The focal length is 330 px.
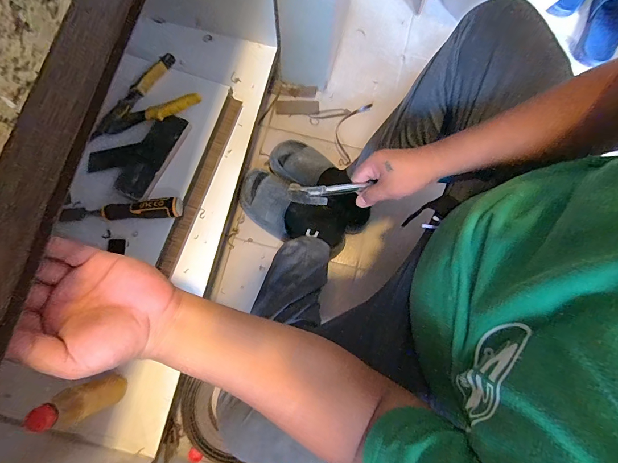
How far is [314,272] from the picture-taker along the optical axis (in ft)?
2.03

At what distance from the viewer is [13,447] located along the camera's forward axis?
20.69 inches

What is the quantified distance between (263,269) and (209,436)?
1.215 feet

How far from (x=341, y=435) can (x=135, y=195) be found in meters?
0.53

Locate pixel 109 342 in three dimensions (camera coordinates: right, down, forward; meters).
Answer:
(-0.155, 0.087, 0.253)

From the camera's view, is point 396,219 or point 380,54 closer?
point 396,219

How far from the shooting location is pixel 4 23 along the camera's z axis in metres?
0.14

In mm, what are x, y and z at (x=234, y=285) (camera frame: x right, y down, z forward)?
(-177, 128, 776)

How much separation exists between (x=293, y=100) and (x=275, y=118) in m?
0.07

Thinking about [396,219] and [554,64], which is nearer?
[554,64]

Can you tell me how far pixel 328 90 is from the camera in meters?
0.88

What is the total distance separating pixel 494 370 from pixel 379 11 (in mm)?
1005

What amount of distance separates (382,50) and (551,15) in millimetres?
476

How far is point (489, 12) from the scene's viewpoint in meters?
0.50

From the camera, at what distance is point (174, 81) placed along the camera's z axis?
656 mm

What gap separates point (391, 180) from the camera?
17.46 inches

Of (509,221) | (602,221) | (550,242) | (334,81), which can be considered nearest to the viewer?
(602,221)

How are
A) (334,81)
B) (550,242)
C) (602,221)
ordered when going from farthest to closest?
1. (334,81)
2. (550,242)
3. (602,221)

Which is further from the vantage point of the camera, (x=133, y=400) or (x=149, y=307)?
(x=133, y=400)

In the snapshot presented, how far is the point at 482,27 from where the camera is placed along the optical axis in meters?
0.50

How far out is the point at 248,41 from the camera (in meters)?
0.73

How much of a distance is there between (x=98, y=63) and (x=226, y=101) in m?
0.45

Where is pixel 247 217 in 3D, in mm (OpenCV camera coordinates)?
(-151, -34, 803)
